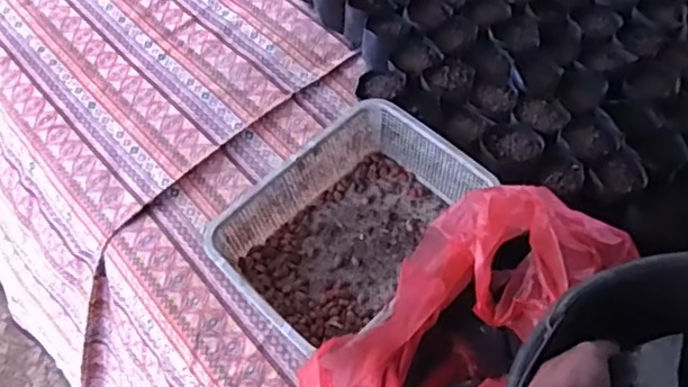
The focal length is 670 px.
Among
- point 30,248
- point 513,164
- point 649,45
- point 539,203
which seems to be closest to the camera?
point 539,203

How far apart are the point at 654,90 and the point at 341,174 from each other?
0.40 m

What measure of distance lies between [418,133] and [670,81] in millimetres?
319

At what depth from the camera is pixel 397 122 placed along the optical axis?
817mm

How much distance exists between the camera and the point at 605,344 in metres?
0.52

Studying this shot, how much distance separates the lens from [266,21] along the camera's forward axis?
104.2 centimetres

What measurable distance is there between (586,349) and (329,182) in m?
0.42

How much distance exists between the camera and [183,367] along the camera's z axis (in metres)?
0.76

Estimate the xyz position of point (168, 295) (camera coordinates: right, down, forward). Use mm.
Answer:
(-207, 120, 790)

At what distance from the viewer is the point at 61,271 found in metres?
0.94

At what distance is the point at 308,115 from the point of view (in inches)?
36.90

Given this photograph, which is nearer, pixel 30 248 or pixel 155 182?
pixel 155 182

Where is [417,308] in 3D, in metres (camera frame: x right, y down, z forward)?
(0.074, 0.115, 0.671)

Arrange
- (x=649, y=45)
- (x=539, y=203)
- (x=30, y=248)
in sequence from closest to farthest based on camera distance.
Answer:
(x=539, y=203)
(x=649, y=45)
(x=30, y=248)

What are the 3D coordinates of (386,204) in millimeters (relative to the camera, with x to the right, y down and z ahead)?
(53, 13, 836)

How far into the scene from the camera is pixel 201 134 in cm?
92.9

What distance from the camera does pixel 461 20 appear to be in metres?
0.92

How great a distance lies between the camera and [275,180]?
2.593ft

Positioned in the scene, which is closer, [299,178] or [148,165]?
[299,178]

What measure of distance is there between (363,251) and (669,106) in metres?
0.41

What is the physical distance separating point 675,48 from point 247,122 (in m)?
0.57

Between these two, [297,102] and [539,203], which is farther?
[297,102]
